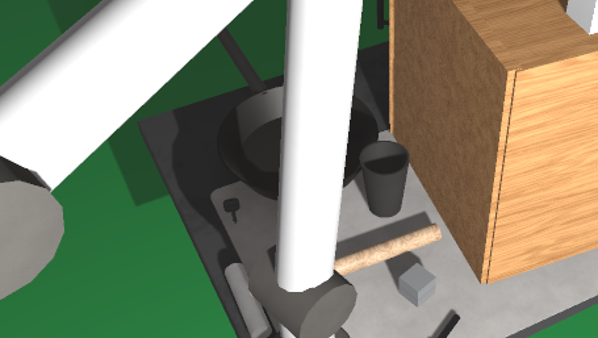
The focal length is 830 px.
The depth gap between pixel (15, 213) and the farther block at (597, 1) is 0.372 metres.
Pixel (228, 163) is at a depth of 1.223 metres.
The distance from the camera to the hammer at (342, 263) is 1.090 metres.
